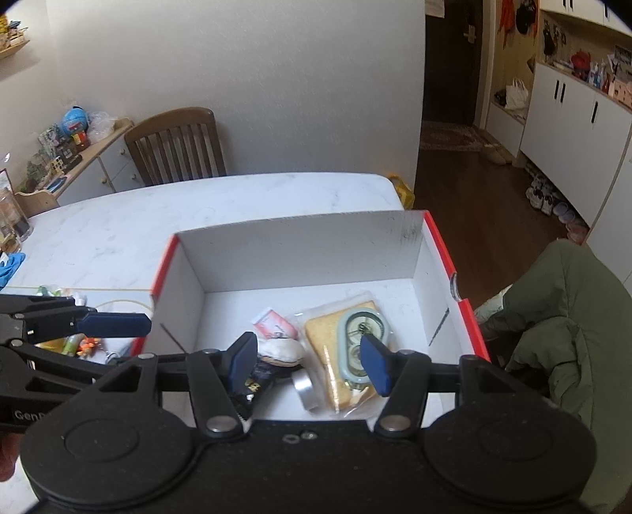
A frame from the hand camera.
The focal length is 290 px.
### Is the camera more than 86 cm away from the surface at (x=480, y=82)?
Yep.

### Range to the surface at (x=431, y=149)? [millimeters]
2147 mm.

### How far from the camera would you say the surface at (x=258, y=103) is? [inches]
40.7 in.

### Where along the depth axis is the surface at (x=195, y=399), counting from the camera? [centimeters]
6.4 cm.

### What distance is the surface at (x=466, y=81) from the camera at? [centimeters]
206.4 cm.

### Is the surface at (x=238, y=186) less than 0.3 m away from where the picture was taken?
Nope.

